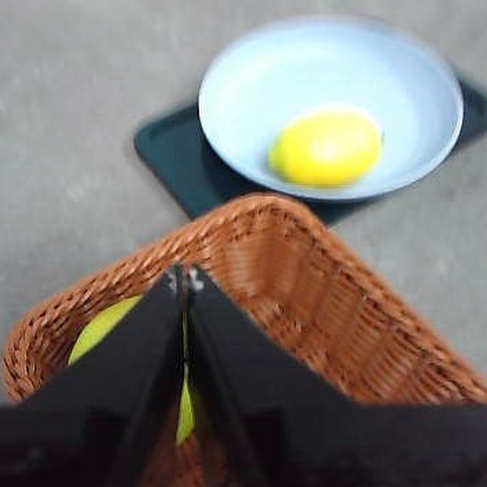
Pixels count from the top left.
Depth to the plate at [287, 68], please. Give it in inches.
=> 22.8 in, roughly.
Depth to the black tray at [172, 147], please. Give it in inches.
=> 20.6 in, roughly.
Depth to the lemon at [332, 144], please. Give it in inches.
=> 17.6 in, roughly.
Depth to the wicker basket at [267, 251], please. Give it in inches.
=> 15.7 in, roughly.
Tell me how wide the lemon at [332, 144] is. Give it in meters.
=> It measures about 0.078 m.
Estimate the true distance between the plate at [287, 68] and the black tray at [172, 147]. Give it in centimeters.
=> About 14.1 cm.
